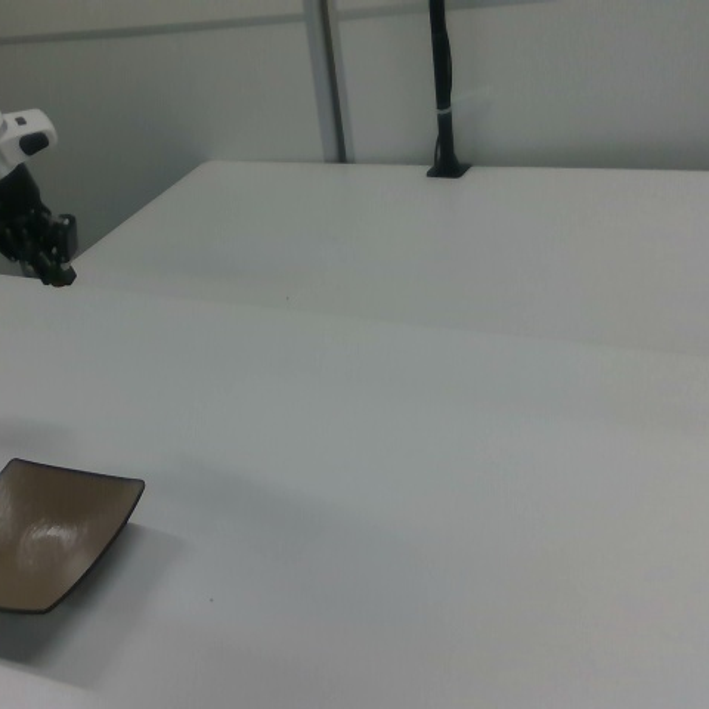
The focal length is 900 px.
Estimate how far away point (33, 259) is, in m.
1.156
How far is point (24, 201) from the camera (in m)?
1.060
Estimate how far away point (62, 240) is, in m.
1.095
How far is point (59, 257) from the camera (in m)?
1.132
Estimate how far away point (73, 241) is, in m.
1.122
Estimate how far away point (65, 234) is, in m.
1.086
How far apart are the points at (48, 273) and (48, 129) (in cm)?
22.0
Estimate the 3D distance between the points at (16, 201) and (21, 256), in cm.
10.9
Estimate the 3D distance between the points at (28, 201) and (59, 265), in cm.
10.5
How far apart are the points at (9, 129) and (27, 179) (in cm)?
6.5
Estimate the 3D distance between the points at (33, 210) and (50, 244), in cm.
5.9
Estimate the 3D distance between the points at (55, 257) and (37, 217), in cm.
6.4
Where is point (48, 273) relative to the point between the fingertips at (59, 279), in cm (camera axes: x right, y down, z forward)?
-1.6, -0.8, 0.3
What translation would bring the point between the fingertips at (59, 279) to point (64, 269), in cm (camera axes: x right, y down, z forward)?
1.3, -1.1, -3.1
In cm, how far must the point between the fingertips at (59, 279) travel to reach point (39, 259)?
3.8
